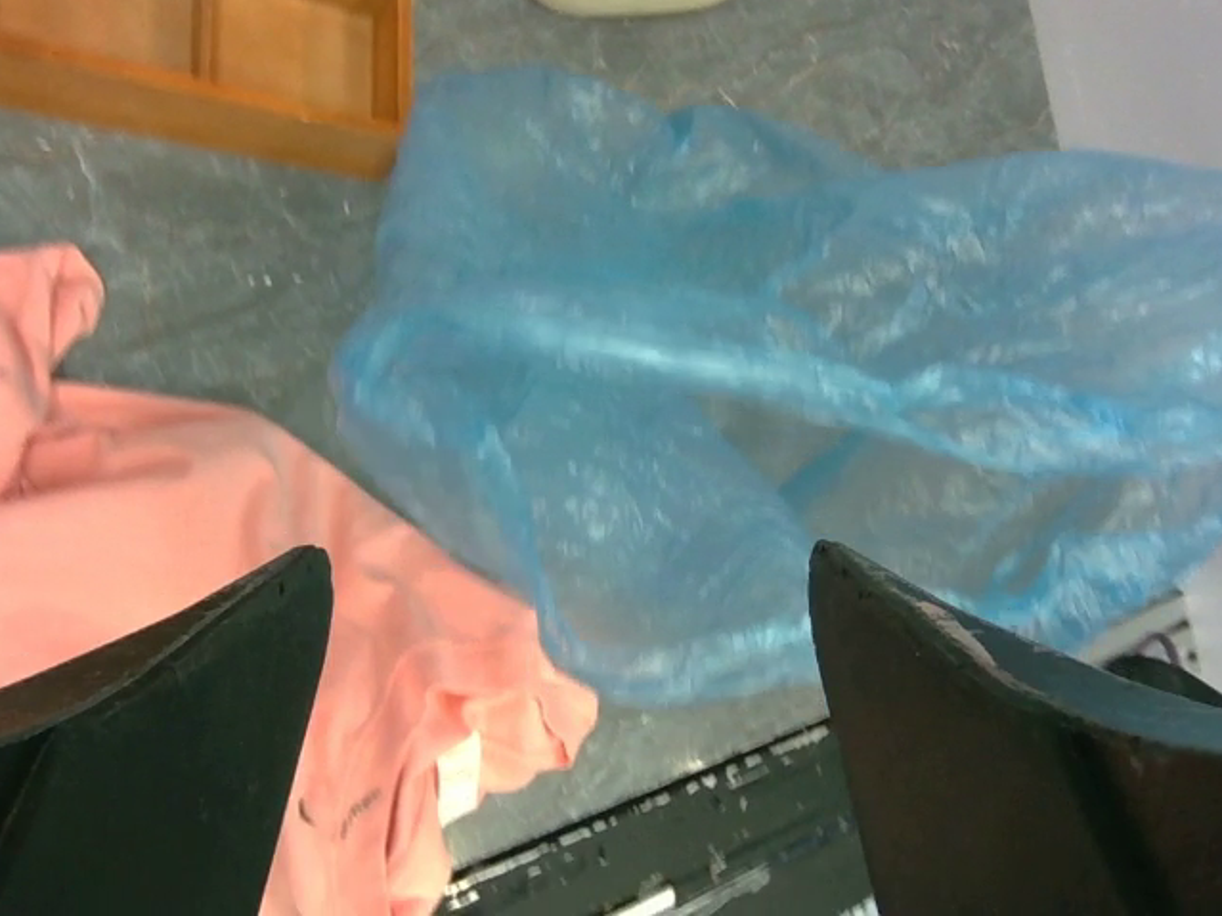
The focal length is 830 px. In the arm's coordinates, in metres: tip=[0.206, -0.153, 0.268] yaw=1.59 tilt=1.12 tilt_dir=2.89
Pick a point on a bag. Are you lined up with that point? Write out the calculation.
Bag: pixel (989, 295)
Where the gripper would land if it went straight down: (290, 587)
Error right in the image ~ 0.176 m
Error up in the image ~ 0.093 m
Image right, in the arm's axes = (cos(yaw), sin(yaw)) = (cos(1.59), sin(1.59)) = (-0.019, 1.000)
Image up, in the arm's axes = (-sin(yaw), cos(yaw)) = (-1.000, -0.019)
Move = error right * image right + error up * image up = 0.176 * (-0.019, 1.000) + 0.093 * (-1.000, -0.019) = (-0.096, 0.174) m
Goal = tip + move = (0.206, -0.153) + (-0.096, 0.174) = (0.110, 0.021) m
Length of the move = sqrt((-0.096)**2 + 0.174**2) = 0.199 m
Lined up (within 0.02 m)? 0.199 >= 0.02, so no
